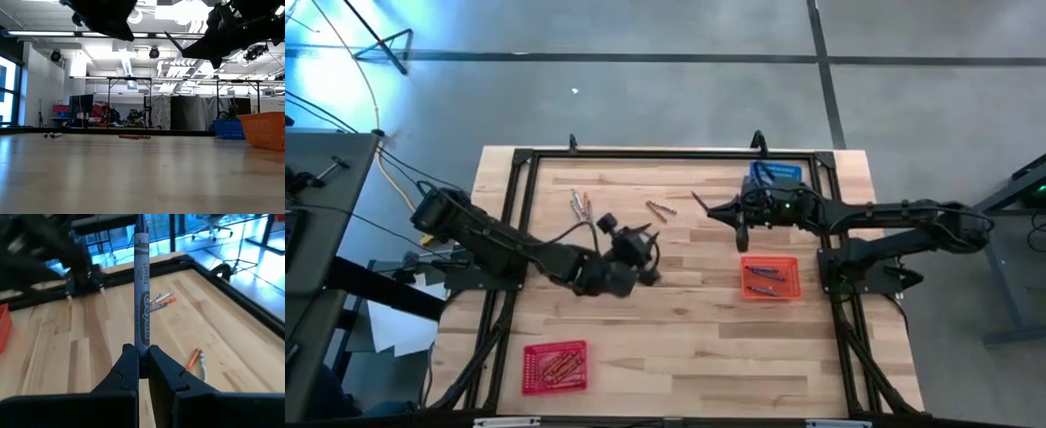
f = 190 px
Query: Compute the depth of the grey-blue crayon at (141,291) in camera coordinates.
Result: about 10.2 cm
Query: Does the spot at pixel (203,262) fall at a range of less than 470 cm from the camera?
Result: yes
Query: Tell me: the spot at pixel (0,256) or the spot at pixel (144,233), which is nearer the camera?
Result: the spot at pixel (144,233)
Query: How much distance separates the camera from the spot at pixel (178,228)?
Result: about 342.6 cm
Query: Where along the depth axis is the spot at pixel (44,365), counting from the camera?
Result: about 38.7 cm
